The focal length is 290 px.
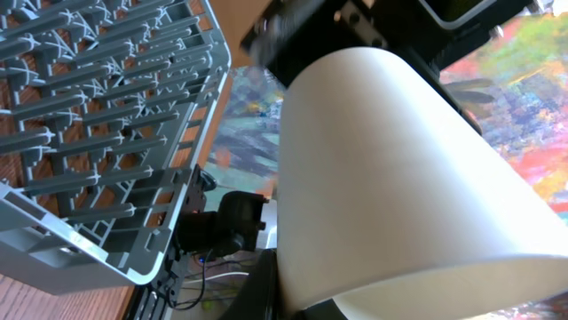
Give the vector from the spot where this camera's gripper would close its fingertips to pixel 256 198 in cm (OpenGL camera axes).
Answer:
(-4.2, -2.4, -34.7)

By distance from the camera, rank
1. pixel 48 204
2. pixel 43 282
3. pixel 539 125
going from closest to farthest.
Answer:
pixel 43 282
pixel 48 204
pixel 539 125

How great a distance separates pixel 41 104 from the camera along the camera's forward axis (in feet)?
0.88

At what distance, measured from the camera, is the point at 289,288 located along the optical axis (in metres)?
0.07

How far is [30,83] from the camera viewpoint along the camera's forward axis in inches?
11.61

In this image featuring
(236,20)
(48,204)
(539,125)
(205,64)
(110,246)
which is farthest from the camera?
(539,125)

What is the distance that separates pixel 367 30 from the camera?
172 mm

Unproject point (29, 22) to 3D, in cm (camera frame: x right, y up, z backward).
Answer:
(-24.0, 13.0, -26.9)

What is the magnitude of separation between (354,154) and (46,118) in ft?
1.18

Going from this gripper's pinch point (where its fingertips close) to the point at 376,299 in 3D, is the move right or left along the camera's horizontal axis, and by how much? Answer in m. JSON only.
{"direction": "right", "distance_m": 0.034}

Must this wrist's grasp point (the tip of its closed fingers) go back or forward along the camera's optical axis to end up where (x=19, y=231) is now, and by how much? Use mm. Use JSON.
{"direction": "forward", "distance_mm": 121}

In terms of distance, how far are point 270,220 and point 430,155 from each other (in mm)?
373

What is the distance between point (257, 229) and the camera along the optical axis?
0.41 metres

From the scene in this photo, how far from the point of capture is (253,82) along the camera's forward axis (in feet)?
2.83

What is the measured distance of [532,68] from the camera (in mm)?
807

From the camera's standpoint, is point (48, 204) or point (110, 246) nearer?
point (48, 204)

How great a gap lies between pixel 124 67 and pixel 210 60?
0.20 metres

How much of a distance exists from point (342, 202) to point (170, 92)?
48.1cm

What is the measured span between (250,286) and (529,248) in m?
0.06

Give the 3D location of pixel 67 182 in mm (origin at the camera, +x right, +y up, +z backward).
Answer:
(-200, -20, -262)

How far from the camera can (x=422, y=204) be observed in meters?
0.06

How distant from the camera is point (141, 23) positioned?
412 mm

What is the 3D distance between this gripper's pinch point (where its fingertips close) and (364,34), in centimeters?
14.3

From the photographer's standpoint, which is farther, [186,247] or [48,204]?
[186,247]

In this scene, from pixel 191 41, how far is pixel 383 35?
49.4 centimetres

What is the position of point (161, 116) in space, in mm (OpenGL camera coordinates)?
(-174, 63, -406)

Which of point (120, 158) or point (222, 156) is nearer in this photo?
point (120, 158)
